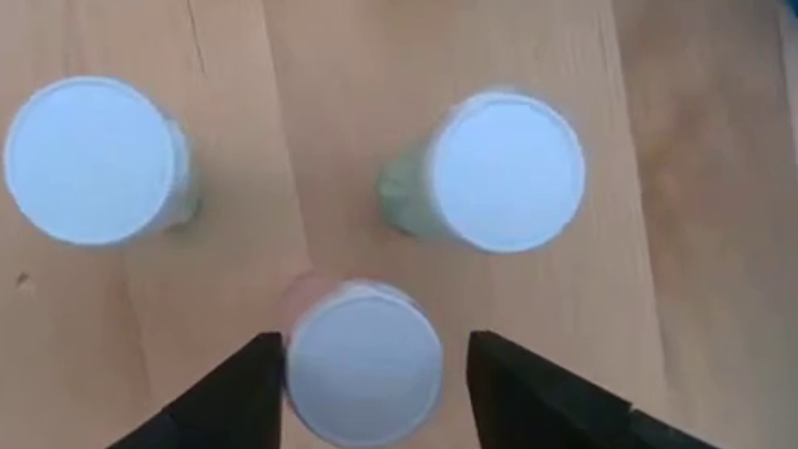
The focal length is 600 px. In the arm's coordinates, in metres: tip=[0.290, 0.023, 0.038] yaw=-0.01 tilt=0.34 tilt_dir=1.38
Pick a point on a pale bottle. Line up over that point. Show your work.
Pale bottle: at (364, 363)
Spot straight below the gripper: (380, 362)
Offset right in the image ~ -0.004 m
Offset up in the image ~ 0.002 m
Image right, in the arm's axes = (cos(yaw), sin(yaw)) = (cos(-0.01), sin(-0.01)) = (1.000, -0.010)
Image up, in the arm's axes = (-sin(yaw), cos(yaw)) = (0.010, 1.000)
Move = offset right * image right + offset up * image up = -0.004 * (1.000, -0.010) + 0.002 * (0.010, 1.000) = (-0.004, 0.002) m
Target = tip + move = (0.290, 0.023) + (-0.004, 0.002) = (0.286, 0.025) m
Length of the move = sqrt((-0.004)**2 + 0.002**2) = 0.004 m
Lined up before the move (within 0.02 m)? 0.004 < 0.02, so yes
